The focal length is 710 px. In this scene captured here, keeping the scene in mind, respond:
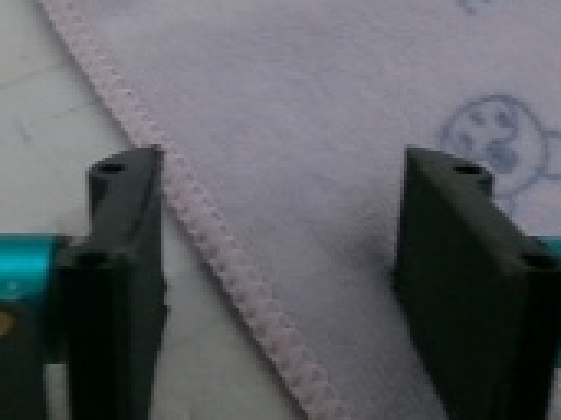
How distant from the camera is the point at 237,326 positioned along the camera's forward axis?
108 millimetres

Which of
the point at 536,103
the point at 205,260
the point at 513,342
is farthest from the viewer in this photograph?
the point at 536,103

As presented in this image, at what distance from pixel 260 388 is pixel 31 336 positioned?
0.045m

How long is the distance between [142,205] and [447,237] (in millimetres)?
35

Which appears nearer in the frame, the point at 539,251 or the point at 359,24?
the point at 539,251

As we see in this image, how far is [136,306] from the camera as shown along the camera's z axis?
72mm

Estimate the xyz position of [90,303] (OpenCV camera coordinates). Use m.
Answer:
(-0.019, 0.009, 0.069)

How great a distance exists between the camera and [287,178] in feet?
0.395

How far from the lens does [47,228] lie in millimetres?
112

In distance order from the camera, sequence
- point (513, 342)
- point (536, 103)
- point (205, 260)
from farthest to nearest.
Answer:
point (536, 103)
point (205, 260)
point (513, 342)

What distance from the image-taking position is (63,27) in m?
0.131

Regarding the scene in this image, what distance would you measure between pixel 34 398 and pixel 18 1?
9.9 centimetres

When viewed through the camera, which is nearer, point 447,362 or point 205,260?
point 447,362

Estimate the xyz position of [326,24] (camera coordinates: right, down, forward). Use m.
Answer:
(0.009, -0.036, 0.137)

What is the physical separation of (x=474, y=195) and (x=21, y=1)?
9.6 cm

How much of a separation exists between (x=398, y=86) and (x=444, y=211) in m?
0.053

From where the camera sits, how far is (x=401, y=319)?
0.111 metres

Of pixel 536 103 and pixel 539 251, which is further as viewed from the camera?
pixel 536 103

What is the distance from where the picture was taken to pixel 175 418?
100 mm

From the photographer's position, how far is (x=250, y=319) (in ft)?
0.355

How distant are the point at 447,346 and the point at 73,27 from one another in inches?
3.58

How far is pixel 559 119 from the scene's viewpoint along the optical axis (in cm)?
13.2

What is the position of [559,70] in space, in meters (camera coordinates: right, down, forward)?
(0.052, -0.026, 0.138)
